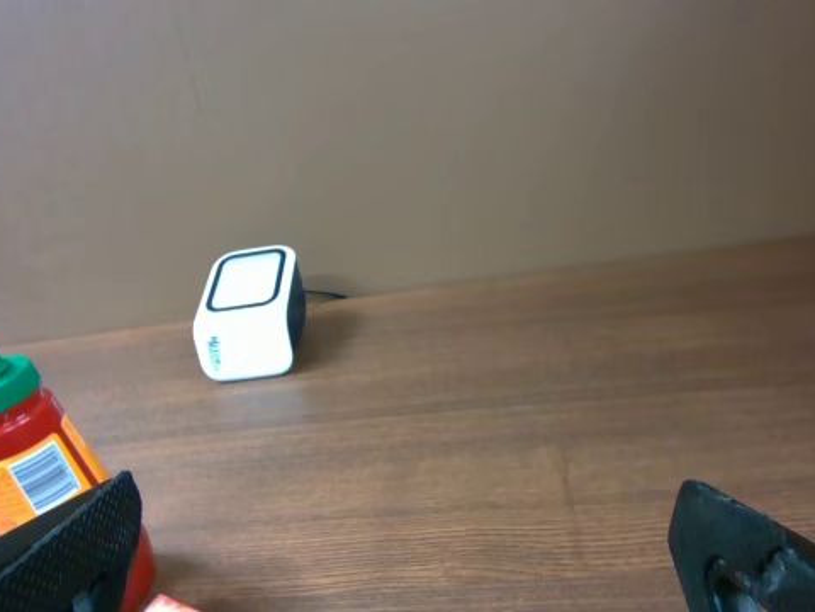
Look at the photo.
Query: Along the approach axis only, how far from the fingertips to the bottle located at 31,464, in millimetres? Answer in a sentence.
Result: Ignoring sideways offset, the bottle located at 31,464 is ahead of the fingertips along the tool axis by 127 millimetres.
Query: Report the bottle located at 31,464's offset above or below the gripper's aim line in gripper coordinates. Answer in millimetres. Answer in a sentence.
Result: The up/down move of the end effector in its own frame that lines it up with the bottle located at 31,464 is 103 millimetres down.
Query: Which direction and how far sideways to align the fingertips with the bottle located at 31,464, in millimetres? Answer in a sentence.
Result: The horizontal offset in the image from the tool tip to the bottle located at 31,464 is 175 millimetres left.
